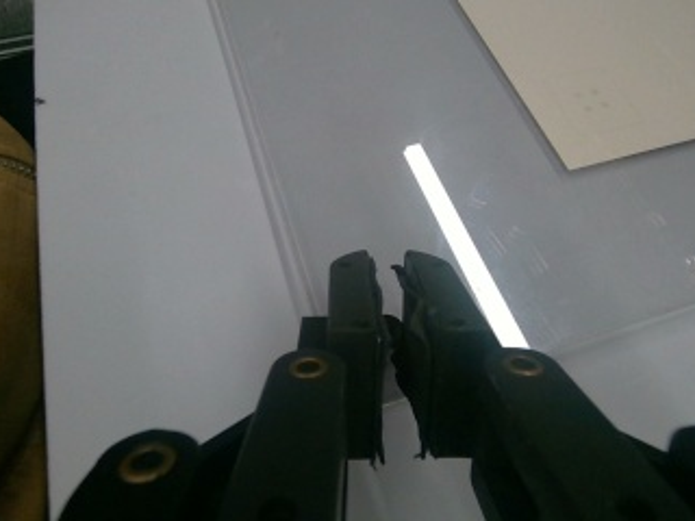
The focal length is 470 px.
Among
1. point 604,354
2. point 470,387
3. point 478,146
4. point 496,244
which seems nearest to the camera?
point 470,387

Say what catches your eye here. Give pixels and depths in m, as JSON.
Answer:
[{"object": "light strip", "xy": [461, 246], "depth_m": 0.122}]

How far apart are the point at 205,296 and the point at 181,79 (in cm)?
8.2

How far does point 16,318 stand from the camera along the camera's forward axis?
0.160 meters

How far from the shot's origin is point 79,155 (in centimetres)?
14.4

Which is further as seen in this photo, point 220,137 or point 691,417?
point 220,137

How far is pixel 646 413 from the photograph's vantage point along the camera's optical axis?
9.6 centimetres

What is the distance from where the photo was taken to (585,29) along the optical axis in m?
0.177

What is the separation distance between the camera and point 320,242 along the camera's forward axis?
12.0 cm

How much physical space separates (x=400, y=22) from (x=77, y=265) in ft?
0.456

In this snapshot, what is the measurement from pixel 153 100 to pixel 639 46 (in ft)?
0.571

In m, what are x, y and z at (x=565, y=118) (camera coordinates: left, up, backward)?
(-0.071, 0.046, -0.153)

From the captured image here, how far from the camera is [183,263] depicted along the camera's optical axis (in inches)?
5.06

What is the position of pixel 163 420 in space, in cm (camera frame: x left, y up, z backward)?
(4.3, -3.7, -11.0)

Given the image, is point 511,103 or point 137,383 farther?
point 511,103

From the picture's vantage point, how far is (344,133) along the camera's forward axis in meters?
0.145

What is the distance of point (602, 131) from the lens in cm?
14.8

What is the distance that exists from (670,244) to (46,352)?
0.159m
